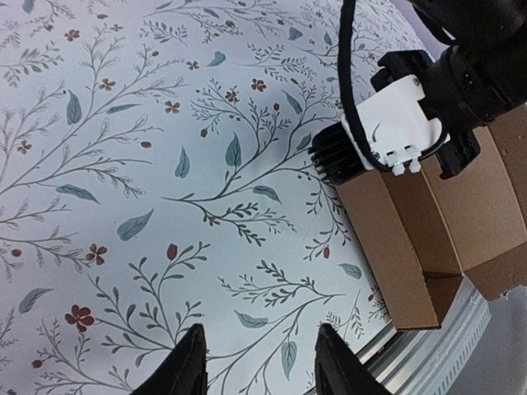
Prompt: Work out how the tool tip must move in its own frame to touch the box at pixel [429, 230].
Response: Using the gripper's own axes, the move from the fingertips to the box at pixel [429, 230] is 18.7 cm right, 6.6 cm down and 16.9 cm forward.

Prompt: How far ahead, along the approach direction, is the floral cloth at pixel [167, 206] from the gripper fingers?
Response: To be level with the floral cloth, the gripper must still advance 11.4 cm.

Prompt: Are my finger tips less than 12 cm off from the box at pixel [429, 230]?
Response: No.

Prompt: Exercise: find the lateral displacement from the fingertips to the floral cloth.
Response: The lateral offset of the floral cloth from the gripper fingertips is 6.9 cm left.

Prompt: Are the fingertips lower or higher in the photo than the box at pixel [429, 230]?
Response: The fingertips are lower in the photo.

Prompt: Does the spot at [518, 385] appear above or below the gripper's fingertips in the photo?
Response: In the photo, the spot at [518, 385] is below the gripper's fingertips.

